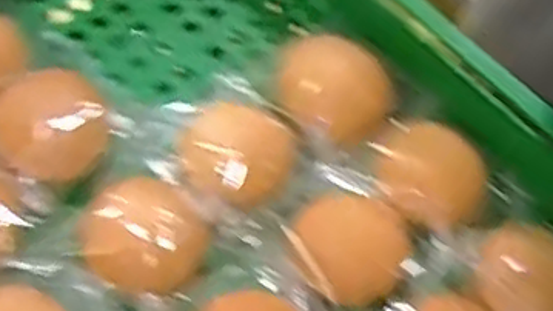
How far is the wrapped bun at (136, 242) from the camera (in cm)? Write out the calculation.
Opposite edges: (79, 235), (211, 235)
Physical span ≈ 8.6 cm
Span in pixels = 211 - 79 = 132 px
Focal length ≈ 870 px
Depth = focal length × physical span / span in pixels = 870 × 8.6 / 132 = 56.7 cm
